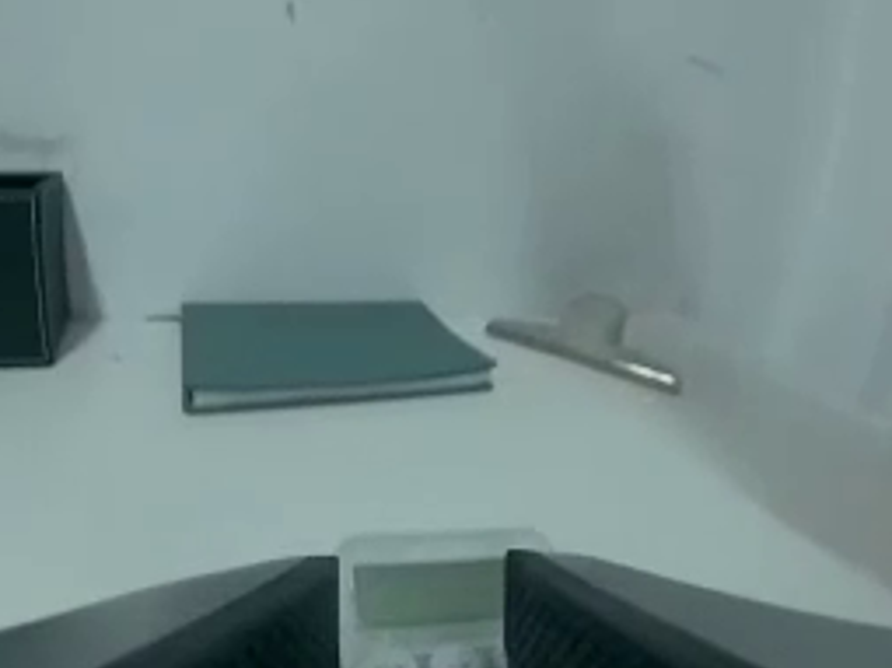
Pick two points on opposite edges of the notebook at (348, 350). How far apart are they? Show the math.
Actual size ≈ 22.1 cm
Endpoints: (184, 358), (471, 345)
Apparent size = √((471 - 184)² + (358 - 345)²) = 287 px
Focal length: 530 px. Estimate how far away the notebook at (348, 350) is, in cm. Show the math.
Depth = focal length × actual size / apparent size = 530 × 22.1 / 287 = 40.8 cm
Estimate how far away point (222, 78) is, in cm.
38.9
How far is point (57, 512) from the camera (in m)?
0.217
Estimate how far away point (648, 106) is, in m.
0.569
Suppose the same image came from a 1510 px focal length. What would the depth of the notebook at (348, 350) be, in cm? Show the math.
Depth = focal length × actual size / apparent size = 1510 × 22.1 / 287 = 116.3 cm
